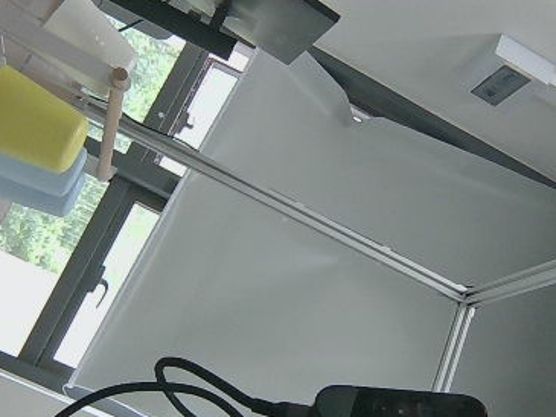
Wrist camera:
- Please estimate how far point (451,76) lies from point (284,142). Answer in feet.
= 2.4
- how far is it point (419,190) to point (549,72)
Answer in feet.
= 2.5
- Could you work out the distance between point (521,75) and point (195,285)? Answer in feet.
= 4.7
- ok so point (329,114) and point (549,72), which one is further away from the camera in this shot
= point (329,114)
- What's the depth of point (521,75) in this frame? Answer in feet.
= 8.6
